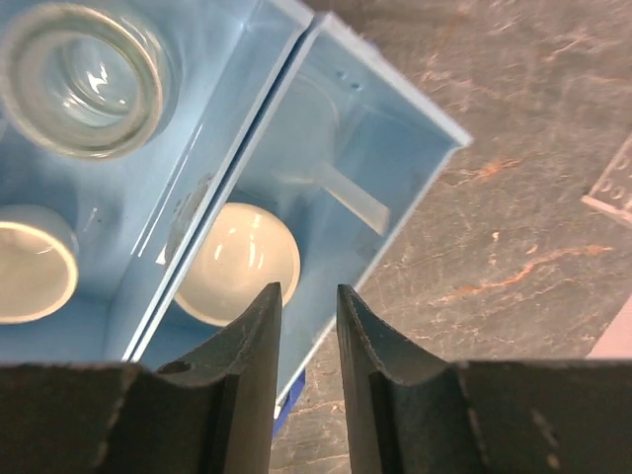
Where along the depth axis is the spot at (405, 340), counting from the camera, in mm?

91 millimetres.

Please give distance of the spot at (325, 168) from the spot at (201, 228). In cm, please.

10.2 centimetres.

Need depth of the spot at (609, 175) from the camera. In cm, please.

29.7 centimetres.

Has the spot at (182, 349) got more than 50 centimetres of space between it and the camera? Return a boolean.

False

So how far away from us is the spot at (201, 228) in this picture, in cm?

12.8 centimetres.

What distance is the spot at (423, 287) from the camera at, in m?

0.287 metres.

